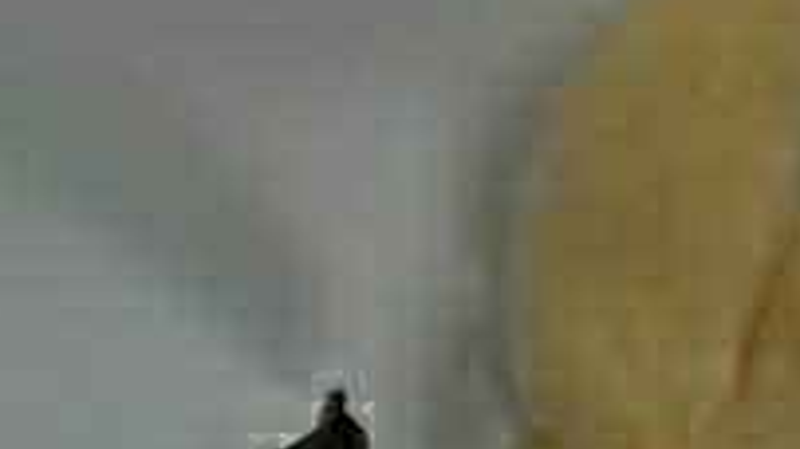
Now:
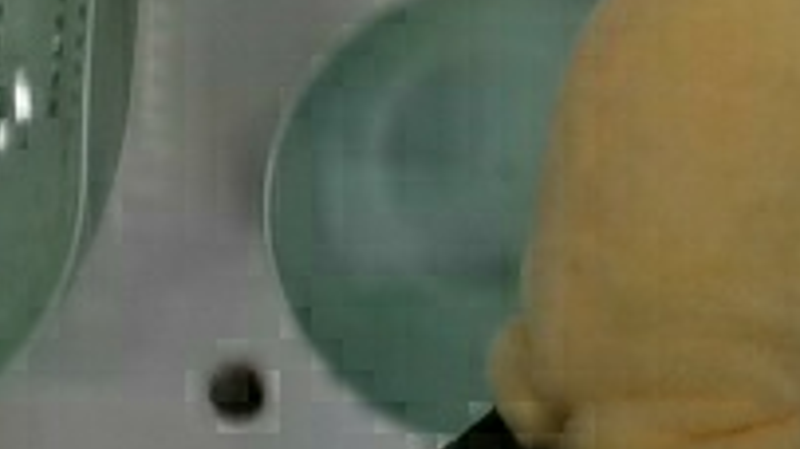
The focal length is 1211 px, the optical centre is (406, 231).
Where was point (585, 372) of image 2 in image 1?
moved
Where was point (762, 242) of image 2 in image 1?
moved
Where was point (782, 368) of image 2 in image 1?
moved
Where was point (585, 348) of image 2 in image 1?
moved
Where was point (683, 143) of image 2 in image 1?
moved
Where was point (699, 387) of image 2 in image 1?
moved
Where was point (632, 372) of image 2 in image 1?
moved
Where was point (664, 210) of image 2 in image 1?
moved
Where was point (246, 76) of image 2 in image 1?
out of view
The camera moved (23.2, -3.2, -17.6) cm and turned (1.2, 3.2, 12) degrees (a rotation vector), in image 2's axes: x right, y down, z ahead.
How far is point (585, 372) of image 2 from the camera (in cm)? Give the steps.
Match in image 1: it moved, so can't triangulate
Depth by eye ≈ 15.4 cm
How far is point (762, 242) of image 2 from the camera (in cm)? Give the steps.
Match in image 1: it moved, so can't triangulate
Depth by eye ≈ 15.4 cm
